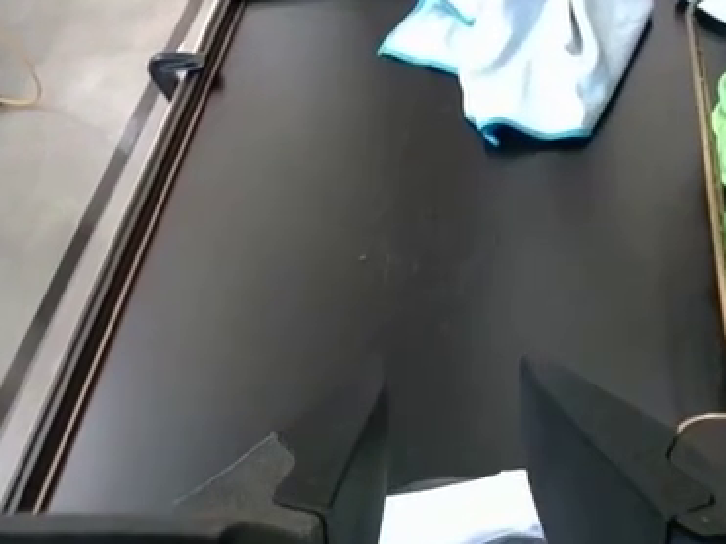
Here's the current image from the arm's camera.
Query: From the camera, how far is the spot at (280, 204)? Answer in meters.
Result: 0.633m
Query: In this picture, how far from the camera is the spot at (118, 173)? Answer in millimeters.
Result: 2190mm
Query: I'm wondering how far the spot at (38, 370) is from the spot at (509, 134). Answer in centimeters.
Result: 172.6cm
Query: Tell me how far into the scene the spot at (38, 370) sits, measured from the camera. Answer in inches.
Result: 73.6in
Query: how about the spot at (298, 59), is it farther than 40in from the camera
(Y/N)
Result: N
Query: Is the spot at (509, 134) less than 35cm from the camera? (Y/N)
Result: N
